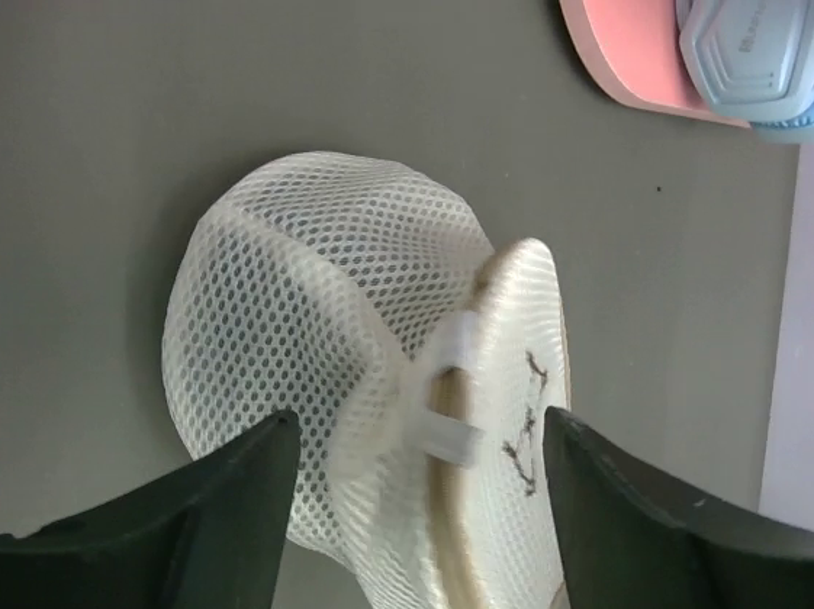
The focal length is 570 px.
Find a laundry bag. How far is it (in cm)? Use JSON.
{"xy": [344, 293], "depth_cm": 18.5}
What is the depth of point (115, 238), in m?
0.20
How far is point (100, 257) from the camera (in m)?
0.20
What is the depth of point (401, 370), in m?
0.18
